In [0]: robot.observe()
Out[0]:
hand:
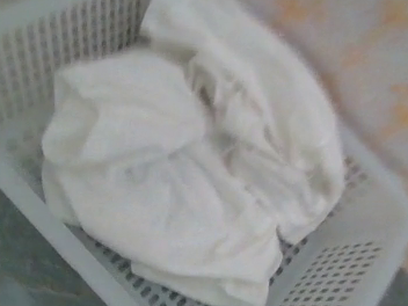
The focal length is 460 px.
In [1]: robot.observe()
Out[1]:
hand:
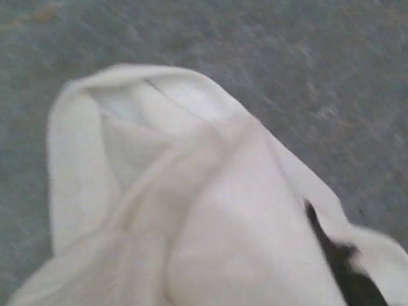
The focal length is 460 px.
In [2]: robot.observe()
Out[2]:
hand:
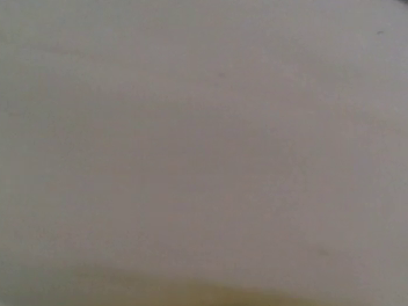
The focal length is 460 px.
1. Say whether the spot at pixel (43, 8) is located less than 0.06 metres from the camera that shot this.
No
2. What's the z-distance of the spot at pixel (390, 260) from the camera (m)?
0.097 metres
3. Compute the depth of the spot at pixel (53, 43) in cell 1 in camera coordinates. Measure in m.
0.370 metres
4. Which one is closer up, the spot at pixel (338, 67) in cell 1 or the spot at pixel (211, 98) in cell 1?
The spot at pixel (211, 98) in cell 1
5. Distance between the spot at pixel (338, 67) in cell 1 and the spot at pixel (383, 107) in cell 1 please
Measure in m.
0.064 metres
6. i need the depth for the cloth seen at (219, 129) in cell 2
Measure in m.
0.090 metres
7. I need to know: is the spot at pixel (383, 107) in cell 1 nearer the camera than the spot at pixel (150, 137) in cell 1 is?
No
